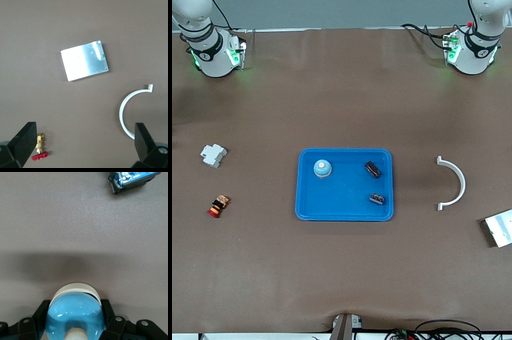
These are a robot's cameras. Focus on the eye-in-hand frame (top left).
1. The brass valve located at x=39, y=148: nearer than 1000 millimetres to the end effector's fingertips? Reply YES or NO.
YES.
2. How far forward must the end effector still travel before its fingertips come level with the silver metal plate located at x=85, y=61? Answer in a sentence.
Along the tool axis, the silver metal plate located at x=85, y=61 sits beyond the tool tip by 364 millimetres.
3. Follow the gripper's pointing line: does it get within 25 millimetres of the silver metal plate located at x=85, y=61? Reply YES or NO.
NO.
4. How much space is there between your fingertips and the white curved bracket located at x=121, y=112? Answer in a sentence.
The gap from the gripper tips to the white curved bracket located at x=121, y=112 is around 379 millimetres.
